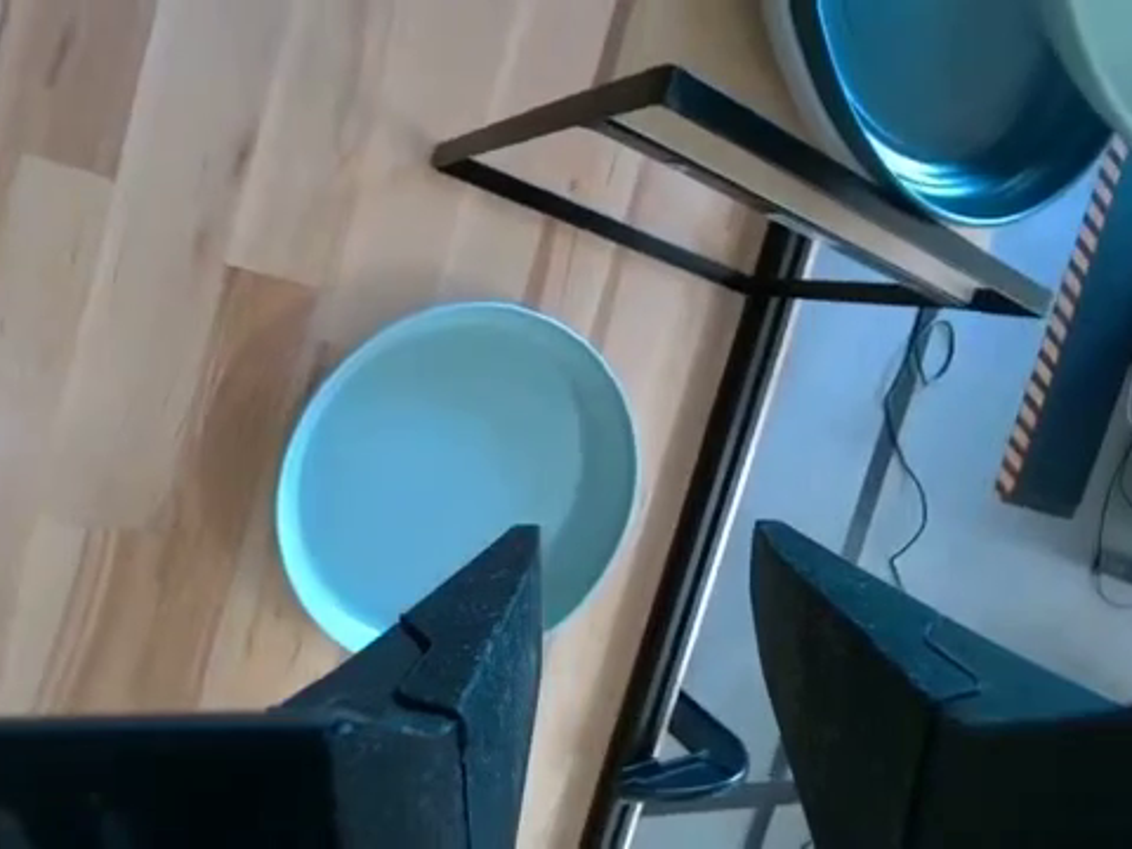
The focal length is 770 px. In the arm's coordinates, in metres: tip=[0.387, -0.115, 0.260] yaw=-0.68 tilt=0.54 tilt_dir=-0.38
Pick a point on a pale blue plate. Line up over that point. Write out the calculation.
Pale blue plate: at (463, 437)
Where the gripper would land: (301, 359)
Error right in the picture ≈ 0.076 m
Error up in the picture ≈ -0.044 m
Picture right, in the arm's axes = (cos(yaw), sin(yaw)) = (cos(-0.68), sin(-0.68)) = (0.778, -0.629)
Picture up, in the arm's axes = (-sin(yaw), cos(yaw)) = (0.629, 0.778)
Move = error right * picture right + error up * picture up = 0.076 * (0.778, -0.629) + (-0.044) * (0.629, 0.778) = (0.031, -0.082) m
Goal = tip + move = (0.387, -0.115) + (0.031, -0.082) = (0.418, -0.197) m
Length of the move = sqrt(0.031^2 + (-0.082)^2) = 0.088 m
Lined up to begin with (within 0.02 m)? 0.088 >= 0.02, so no
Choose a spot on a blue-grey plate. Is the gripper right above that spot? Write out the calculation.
Blue-grey plate: at (939, 90)
Where the gripper would land: (301, 359)
Error right in the picture ≈ 0.186 m
Error up in the picture ≈ 0.100 m
Picture right, in the arm's axes = (cos(yaw), sin(yaw)) = (cos(-0.68), sin(-0.68)) = (0.778, -0.629)
Picture up, in the arm's axes = (-sin(yaw), cos(yaw)) = (0.629, 0.778)
Move = error right * picture right + error up * picture up = 0.186 * (0.778, -0.629) + 0.100 * (0.629, 0.778) = (0.208, -0.039) m
Goal = tip + move = (0.387, -0.115) + (0.208, -0.039) = (0.595, -0.154) m
Length of the move = sqrt(0.208^2 + (-0.039)^2) = 0.212 m
Lined up (within 0.02 m)? 0.212 >= 0.02, so no
